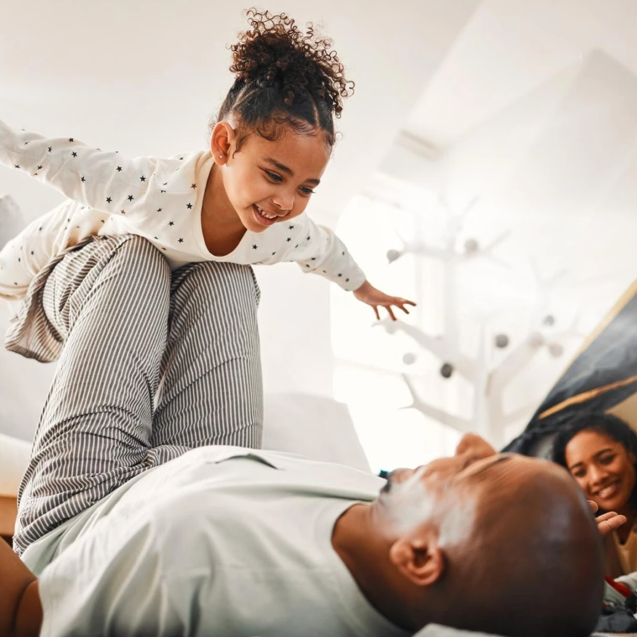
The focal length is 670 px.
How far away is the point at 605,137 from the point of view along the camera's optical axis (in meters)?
1.91

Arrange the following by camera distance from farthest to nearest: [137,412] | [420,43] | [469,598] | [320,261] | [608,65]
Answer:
1. [608,65]
2. [420,43]
3. [320,261]
4. [137,412]
5. [469,598]

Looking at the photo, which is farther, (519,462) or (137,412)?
(137,412)

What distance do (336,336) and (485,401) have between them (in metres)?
0.73

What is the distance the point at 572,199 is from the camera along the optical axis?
6.51 feet

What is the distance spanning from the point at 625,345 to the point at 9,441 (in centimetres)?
151

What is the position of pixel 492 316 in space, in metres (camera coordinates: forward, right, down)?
(2.12, 0.55, -0.01)

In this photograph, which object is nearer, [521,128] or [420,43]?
[420,43]

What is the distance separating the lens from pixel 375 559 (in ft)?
1.24

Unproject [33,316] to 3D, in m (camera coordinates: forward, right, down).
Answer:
(0.98, -0.42, 0.00)

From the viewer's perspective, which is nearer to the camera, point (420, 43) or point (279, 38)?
point (279, 38)

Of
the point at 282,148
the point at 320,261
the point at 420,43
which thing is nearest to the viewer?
the point at 282,148

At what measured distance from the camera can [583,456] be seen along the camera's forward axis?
1.74 metres

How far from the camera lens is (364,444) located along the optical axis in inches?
55.8

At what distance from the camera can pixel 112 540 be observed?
399 millimetres

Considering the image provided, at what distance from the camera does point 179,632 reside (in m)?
0.38

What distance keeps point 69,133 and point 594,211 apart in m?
1.44

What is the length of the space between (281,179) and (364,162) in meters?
0.67

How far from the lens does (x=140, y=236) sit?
831mm

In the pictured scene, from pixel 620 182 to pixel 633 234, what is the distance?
16 centimetres

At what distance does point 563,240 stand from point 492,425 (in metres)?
0.59

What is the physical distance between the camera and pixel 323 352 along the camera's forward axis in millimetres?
1440

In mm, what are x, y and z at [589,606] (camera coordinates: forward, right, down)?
(346, 141, 150)
